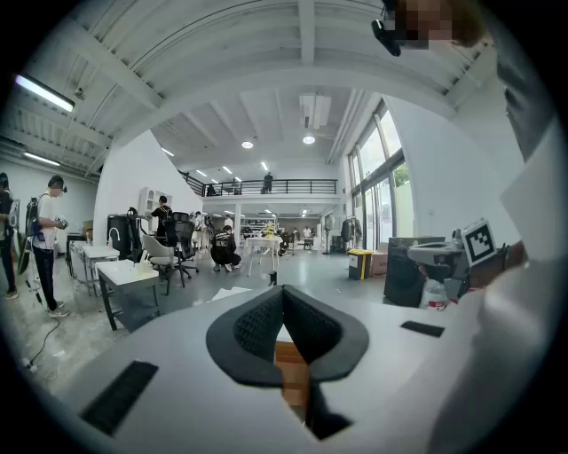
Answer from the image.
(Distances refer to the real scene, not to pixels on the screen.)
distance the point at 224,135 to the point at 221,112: 1.61 m.
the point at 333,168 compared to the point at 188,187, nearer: The point at 188,187.
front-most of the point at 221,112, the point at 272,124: The point at 221,112.
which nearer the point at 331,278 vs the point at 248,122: The point at 331,278.
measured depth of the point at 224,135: 5.97 m.
